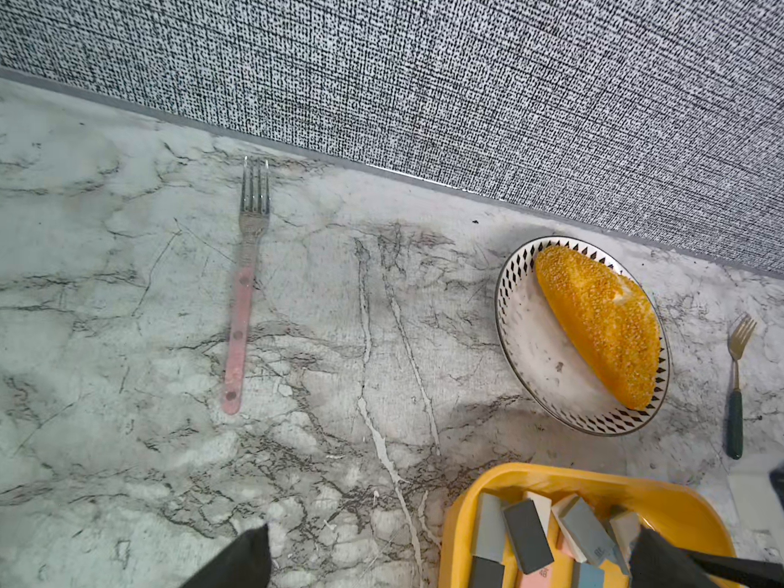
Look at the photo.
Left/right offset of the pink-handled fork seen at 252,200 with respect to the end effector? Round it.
My estimate is 17 centimeters to the left.
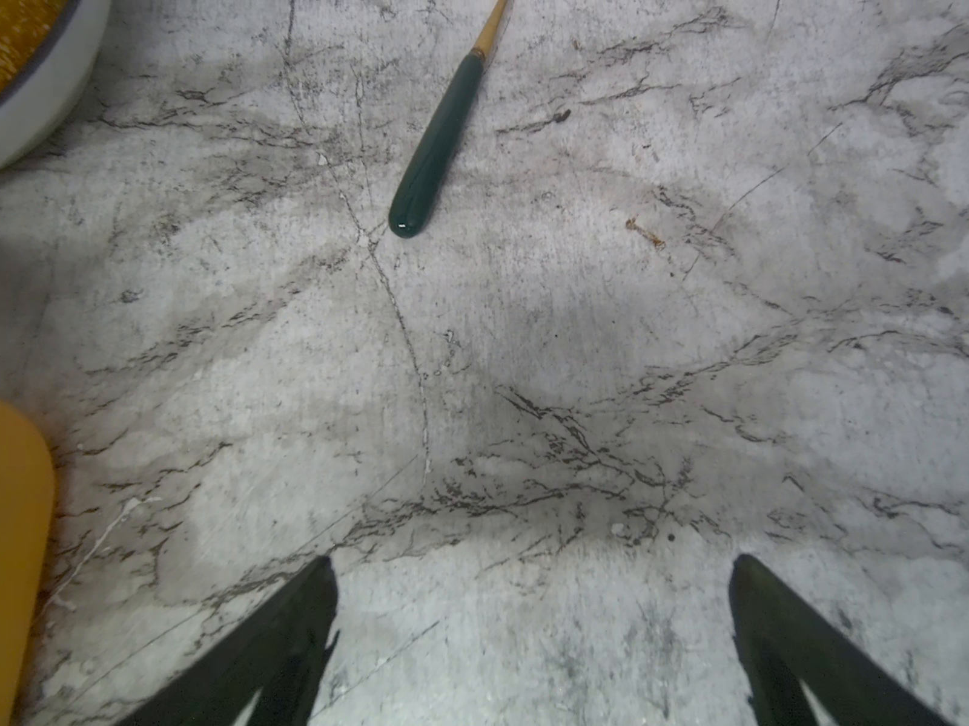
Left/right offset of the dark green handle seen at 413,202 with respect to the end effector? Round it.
My estimate is 5 centimeters to the left.
